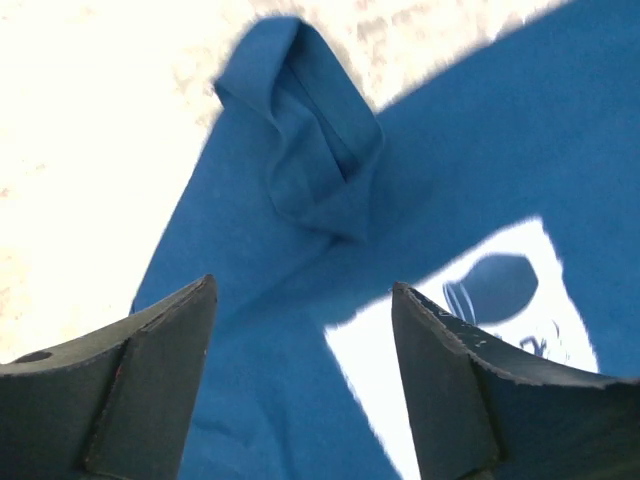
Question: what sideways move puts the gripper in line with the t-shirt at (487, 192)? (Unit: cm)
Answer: right 12.5 centimeters

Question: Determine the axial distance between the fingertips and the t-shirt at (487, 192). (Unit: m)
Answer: about 0.126 meters

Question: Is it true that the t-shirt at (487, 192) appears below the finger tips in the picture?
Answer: no

